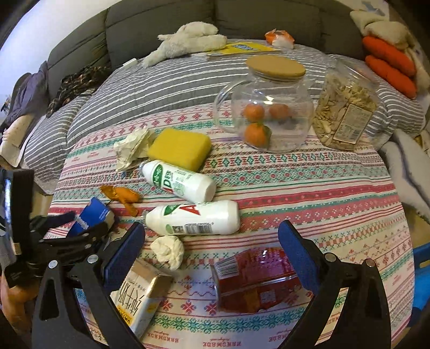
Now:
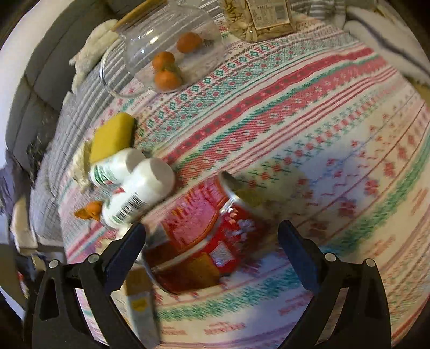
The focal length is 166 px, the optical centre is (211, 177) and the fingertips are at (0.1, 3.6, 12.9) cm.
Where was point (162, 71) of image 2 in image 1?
[257, 126]
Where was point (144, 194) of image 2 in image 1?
[218, 227]
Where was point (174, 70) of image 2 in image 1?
[266, 133]
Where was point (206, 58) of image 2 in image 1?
[288, 135]
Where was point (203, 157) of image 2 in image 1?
[264, 219]
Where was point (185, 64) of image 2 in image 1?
[271, 128]
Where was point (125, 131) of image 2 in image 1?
[202, 154]
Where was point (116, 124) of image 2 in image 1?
[197, 142]
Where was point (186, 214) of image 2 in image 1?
[255, 261]
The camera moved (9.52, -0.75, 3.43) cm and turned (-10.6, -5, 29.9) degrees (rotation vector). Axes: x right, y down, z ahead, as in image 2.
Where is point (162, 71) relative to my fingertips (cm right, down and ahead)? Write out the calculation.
Same point in image 1: (257, 126)
Lens distortion: too large to triangulate
Depth by eye ≈ 17.2 cm
Right of the camera ≈ -6.2 cm
Down from the camera ≈ -13.4 cm
Offset = (right, down, depth) − fingertips = (-6.2, -13.4, 17.2) − (0.1, 3.6, 12.9) = (-6.3, -17.0, 4.3) cm
Would closing now pinch that exact spot? no
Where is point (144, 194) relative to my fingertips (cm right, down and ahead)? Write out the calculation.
Same point in image 1: (218, 227)
Lens distortion: small
Corrected for the turn = (218, 227) rotated by (10.6, 5, -29.9) degrees = (247, 183)
Parallax in x = 247 − 144 = 103 px
Pixels from centre = 247 − 211 = 36 px
Depth = (focal length × move right − pixels from centre × move ahead) / parallax = (166 × 9.52 − 36 × 3.43) / 103 = (1580.32 − 123.48) / 103 = 1456.84 / 103 = 14.1 cm
Right of the camera ≈ -6.1 cm
Down from the camera ≈ 1.5 cm
Offset = (right, down, depth) − fingertips = (-6.1, 1.5, 14.1) − (0.1, 3.6, 12.9) = (-6.2, -2.1, 1.2) cm
Would closing now pinch that exact spot? no
